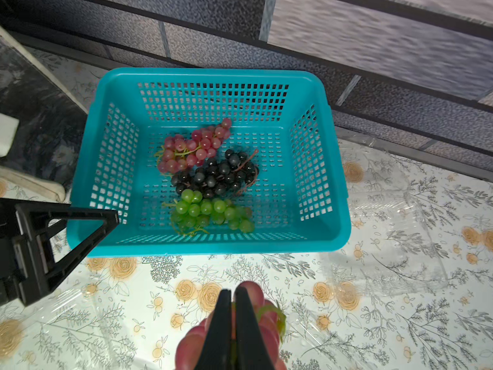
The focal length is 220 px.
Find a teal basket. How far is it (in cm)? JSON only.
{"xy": [152, 103], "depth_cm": 38.9}
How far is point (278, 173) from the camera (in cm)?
40.8
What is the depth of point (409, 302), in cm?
35.0
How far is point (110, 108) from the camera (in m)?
0.340
